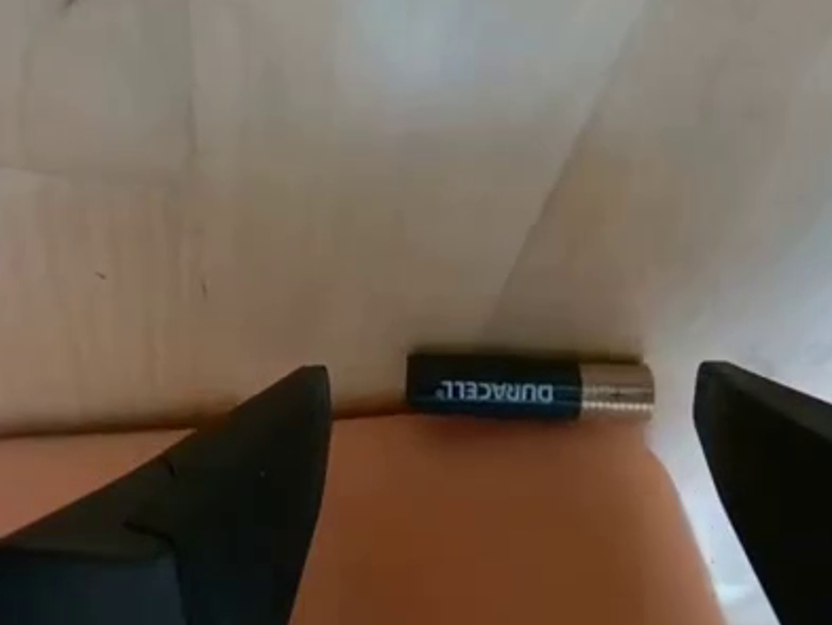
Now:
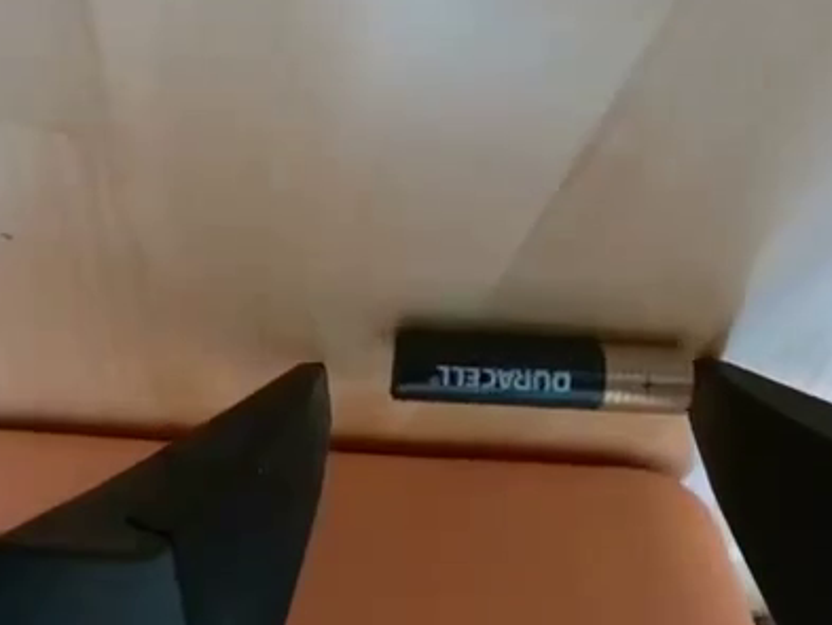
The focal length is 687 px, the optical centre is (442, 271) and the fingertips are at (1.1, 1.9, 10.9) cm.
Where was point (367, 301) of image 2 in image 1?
[383, 322]
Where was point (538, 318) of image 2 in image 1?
[527, 337]
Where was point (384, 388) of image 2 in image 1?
[397, 403]
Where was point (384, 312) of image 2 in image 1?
[398, 332]
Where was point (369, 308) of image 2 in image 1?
[385, 328]
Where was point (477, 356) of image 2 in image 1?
[475, 373]
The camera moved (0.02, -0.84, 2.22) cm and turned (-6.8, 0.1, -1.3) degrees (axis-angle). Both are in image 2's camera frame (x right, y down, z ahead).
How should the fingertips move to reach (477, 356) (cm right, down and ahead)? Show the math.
In image 1: (475, 373)
Lens distortion: small
Corrected for the turn = (475, 373) rotated by (6.8, -0.1, 1.3) degrees = (472, 291)
Parallax in y = 291 - 356 = -65 px
Pixels from centre = 291 - 271 = 20 px
Depth = (focal length * move down - pixels from centre * move ahead) / parallax = (687 * (-0.84) - 20 * 2.22) / (-65) = (-577.08 - 44.4) / (-65) = -621.48 / (-65) = 9.6 cm
Right of the camera = (x - centre x) * depth / focal length = (477 - 442) * 9.6 / 687 = 0.5 cm
Down from the camera = (y - centre y) * depth / focal length = (356 - 271) * 9.6 / 687 = 1.2 cm
Offset = (right, down, depth) - fingertips = (0.5, 1.2, 9.6) - (1.1, 1.9, 10.9) = (-0.6, -0.7, -1.3) cm
Between the fingers? maybe
